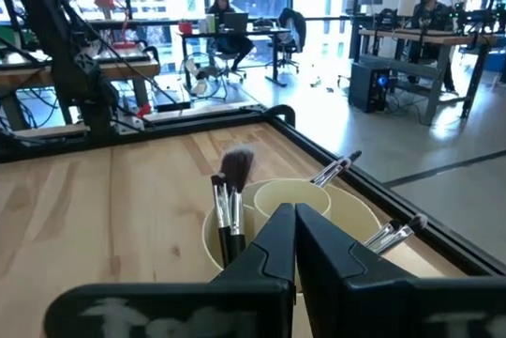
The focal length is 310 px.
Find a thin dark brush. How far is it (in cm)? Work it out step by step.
Pixel: (237, 161)
Edges: (229, 191), (241, 146)
Size in pixels = sqrt((241 - 229)^2 + (191 - 146)^2) = 47 px
Physical size: about 4.2 cm
Distance = focal length * physical size / size in pixels = 310 * 4.2 / 47 = 27.7 cm
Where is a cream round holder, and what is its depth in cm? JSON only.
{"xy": [349, 214], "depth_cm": 29.8}
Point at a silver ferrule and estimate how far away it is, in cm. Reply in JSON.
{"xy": [401, 235], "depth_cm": 21.0}
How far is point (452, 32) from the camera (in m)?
2.979
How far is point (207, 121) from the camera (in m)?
0.703
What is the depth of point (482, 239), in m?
1.602
